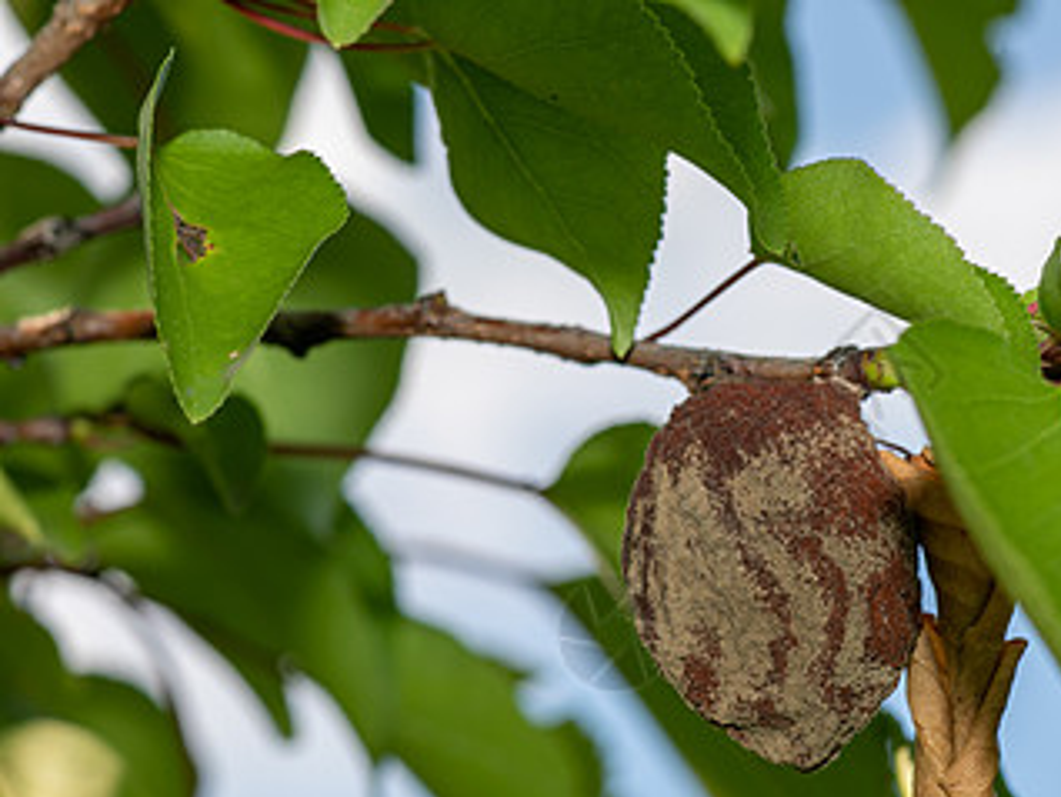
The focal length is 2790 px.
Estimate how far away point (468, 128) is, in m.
0.33
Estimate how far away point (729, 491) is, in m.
0.28
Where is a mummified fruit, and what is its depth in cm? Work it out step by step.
Pixel: (772, 565)
Opposite edges: (742, 385), (809, 768)
Apparent size = √((809 - 742)² + (768 - 385)²) = 389 px
Actual size ≈ 4.0 cm
Distance = focal length · actual size / apparent size = 2790 · 4.0 / 389 = 28.7 cm
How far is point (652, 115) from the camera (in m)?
0.30
